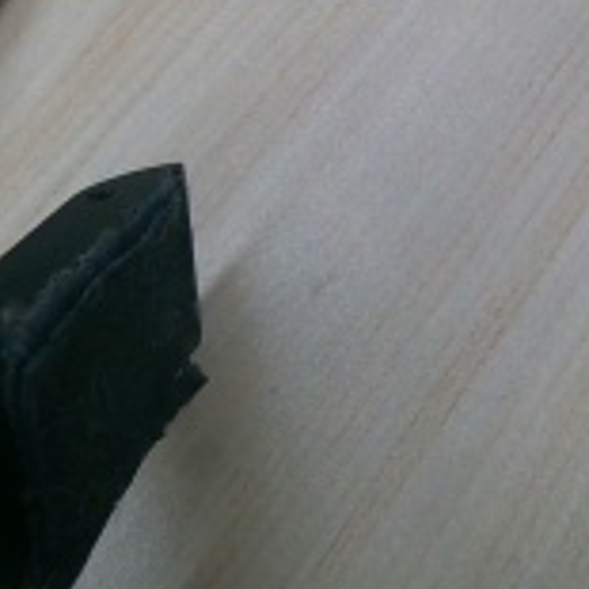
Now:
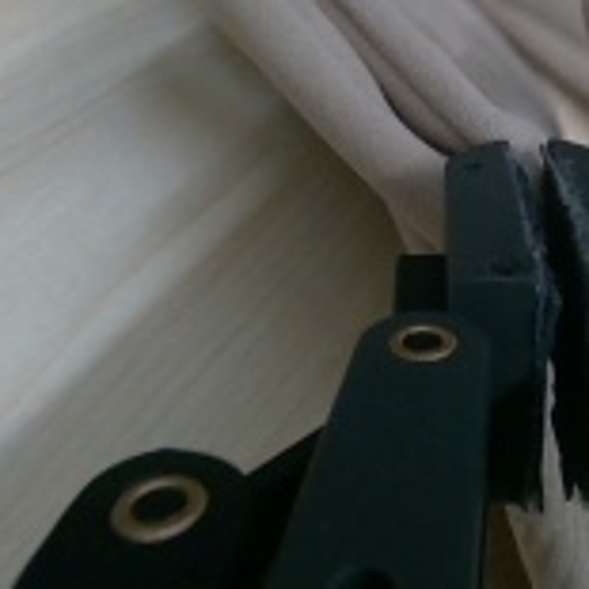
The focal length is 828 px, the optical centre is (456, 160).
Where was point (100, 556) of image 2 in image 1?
on the gripper
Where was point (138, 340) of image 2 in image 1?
out of view
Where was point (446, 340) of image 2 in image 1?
on the gripper
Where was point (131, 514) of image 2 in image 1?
on the gripper
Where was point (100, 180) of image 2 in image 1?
out of view
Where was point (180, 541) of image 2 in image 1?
on the gripper
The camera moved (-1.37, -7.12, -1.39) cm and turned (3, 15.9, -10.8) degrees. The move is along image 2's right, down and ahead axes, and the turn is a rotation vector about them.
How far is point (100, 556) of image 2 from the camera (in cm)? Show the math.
In image 1: it moves with the camera, so can't triangulate
Depth by eye ≈ 5.3 cm
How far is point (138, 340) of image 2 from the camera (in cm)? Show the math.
In image 1: out of view, so can't triangulate
Depth by eye ≈ 13.6 cm
